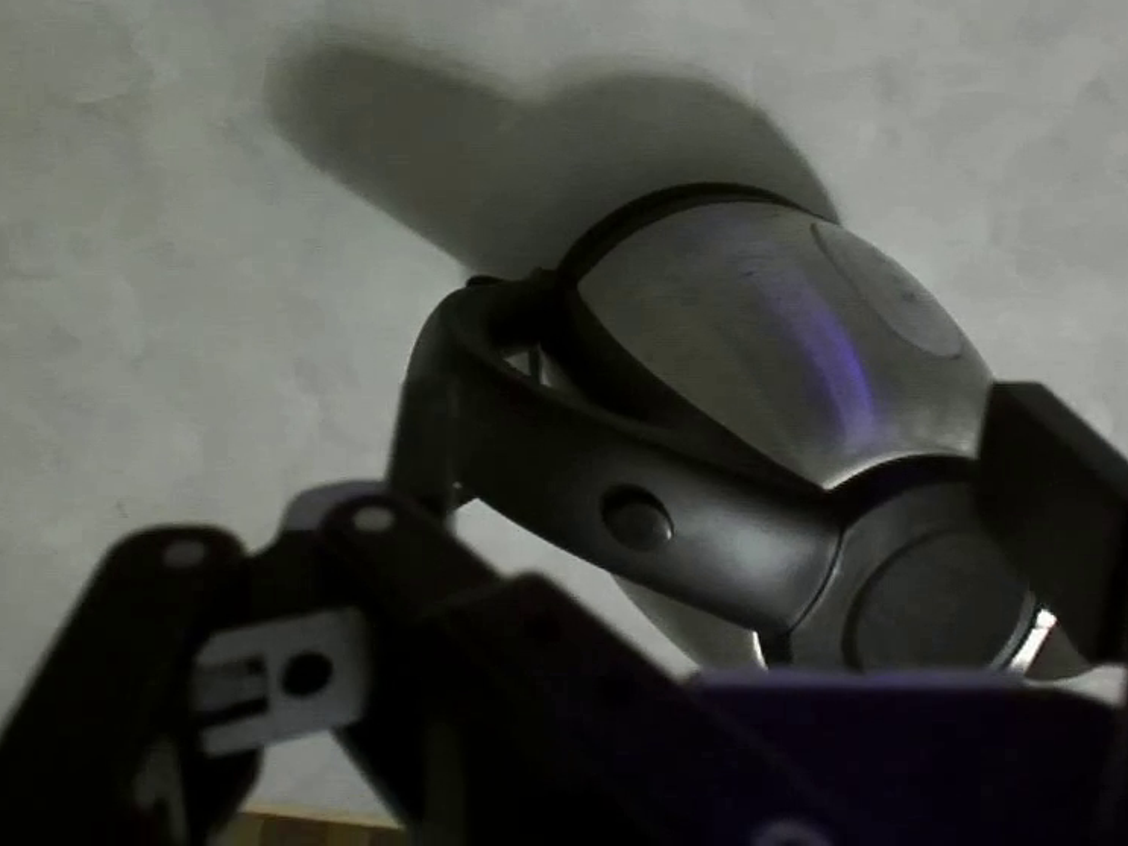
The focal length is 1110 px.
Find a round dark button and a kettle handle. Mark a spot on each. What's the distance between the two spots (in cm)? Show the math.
Round dark button: at (630, 509), depth ≈ 28.4 cm
Kettle handle: at (705, 524), depth ≈ 28.5 cm
Difference in the image plane ≈ 2.0 cm
Depth difference = 28.5 - 28.4 = 0.1 cm
Straight-line distance = √(difference in the image plane² + depth difference²) = √(2.0² + 0.1²) = 2.0 cm
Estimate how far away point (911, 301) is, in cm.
36.7
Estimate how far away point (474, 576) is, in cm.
10.6
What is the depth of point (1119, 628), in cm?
13.0
